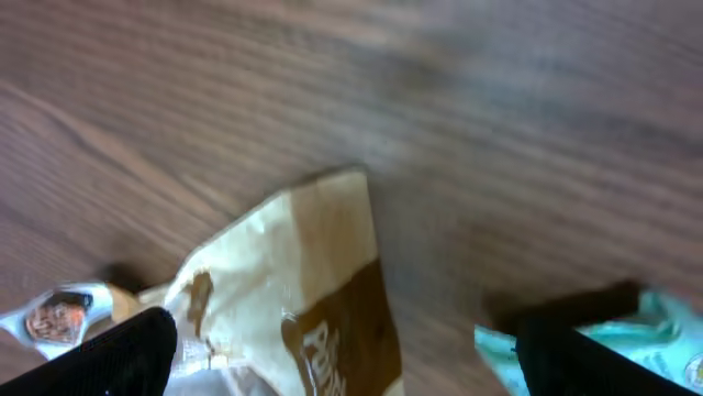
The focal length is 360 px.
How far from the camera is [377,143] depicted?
0.159 meters

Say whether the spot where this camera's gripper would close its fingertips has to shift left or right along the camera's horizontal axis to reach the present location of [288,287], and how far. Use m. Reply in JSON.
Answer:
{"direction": "left", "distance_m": 0.022}

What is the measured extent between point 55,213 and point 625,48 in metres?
0.291

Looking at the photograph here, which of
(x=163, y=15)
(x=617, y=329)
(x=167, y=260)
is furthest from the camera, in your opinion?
(x=167, y=260)

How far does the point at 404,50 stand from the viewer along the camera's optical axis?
0.485 feet

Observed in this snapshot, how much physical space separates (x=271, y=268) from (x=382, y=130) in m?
0.075

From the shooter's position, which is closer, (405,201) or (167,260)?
(405,201)

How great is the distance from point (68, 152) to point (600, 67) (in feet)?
0.846

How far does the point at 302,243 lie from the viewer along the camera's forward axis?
0.136 metres

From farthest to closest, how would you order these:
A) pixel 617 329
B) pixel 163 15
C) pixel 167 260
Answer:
pixel 167 260
pixel 163 15
pixel 617 329

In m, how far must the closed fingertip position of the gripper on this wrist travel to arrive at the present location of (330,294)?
0.048

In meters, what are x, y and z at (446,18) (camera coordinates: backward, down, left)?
(-0.142, -0.071, -0.039)

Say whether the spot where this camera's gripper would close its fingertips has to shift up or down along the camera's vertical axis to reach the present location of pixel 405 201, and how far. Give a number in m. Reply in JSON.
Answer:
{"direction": "up", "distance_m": 0.032}

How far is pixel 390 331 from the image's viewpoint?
0.176 meters

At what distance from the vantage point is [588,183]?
0.146 m

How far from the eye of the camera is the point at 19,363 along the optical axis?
242 mm

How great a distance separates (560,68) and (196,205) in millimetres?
177

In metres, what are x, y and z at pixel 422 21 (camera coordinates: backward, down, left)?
(-0.144, -0.071, -0.030)

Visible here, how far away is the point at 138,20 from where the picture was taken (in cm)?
16.8

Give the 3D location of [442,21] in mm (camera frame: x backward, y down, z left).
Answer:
(-143, -70, -38)

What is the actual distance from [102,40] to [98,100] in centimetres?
3.0

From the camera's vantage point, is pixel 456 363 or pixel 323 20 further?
pixel 456 363

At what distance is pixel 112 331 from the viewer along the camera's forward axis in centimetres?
7.5

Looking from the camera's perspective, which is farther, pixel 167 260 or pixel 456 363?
pixel 167 260

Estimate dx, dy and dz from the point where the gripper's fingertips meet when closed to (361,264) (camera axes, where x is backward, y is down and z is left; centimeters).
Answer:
(-6.5, -0.4, -0.6)

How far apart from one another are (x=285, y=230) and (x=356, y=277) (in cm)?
4.1

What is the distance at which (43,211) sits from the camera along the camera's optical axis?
8.12 inches
